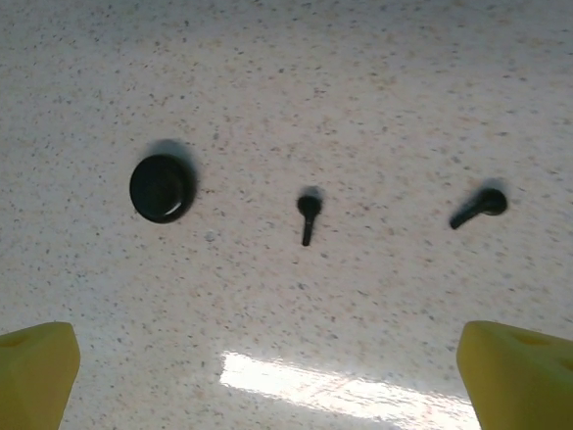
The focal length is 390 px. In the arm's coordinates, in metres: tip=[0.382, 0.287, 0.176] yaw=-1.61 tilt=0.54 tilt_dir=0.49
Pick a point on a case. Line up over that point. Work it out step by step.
Case: at (309, 216)
Spot straight below the gripper: (338, 251)
Offset right in the image ≈ -0.017 m
Offset up in the image ≈ 0.023 m
Image right, in the arm's axes = (cos(yaw), sin(yaw)) = (cos(-1.61), sin(-1.61)) = (-0.039, -0.999)
Image up, in the arm's axes = (-sin(yaw), cos(yaw)) = (0.999, -0.039)
Move = offset right × image right + offset up × image up = -0.017 × (-0.039, -0.999) + 0.023 × (0.999, -0.039) = (0.024, 0.016) m
Goal = tip + move = (0.382, 0.287) + (0.024, 0.016) = (0.406, 0.303) m
Length of the move = √(0.024² + 0.016²) = 0.029 m
Already lined up (within 0.02 m)? 0.029 ≥ 0.02, so no
